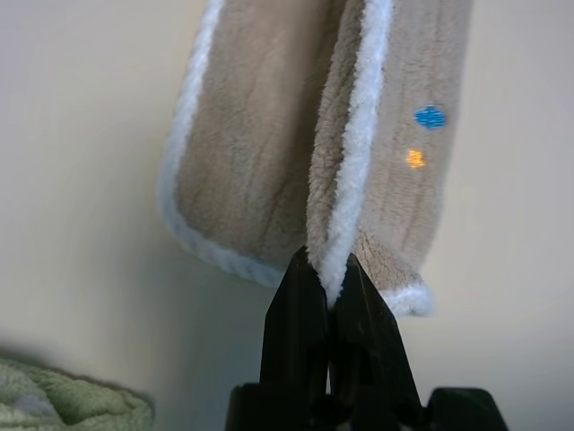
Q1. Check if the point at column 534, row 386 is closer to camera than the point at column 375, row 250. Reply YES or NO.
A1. NO.

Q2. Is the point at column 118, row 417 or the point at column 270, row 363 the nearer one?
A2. The point at column 270, row 363.

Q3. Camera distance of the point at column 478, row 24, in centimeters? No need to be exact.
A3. Around 16 centimeters.

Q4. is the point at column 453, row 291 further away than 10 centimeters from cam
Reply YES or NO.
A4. YES.

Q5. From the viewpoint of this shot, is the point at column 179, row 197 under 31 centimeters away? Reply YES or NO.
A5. YES.

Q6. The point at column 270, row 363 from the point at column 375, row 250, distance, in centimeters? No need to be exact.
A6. Around 7 centimeters.

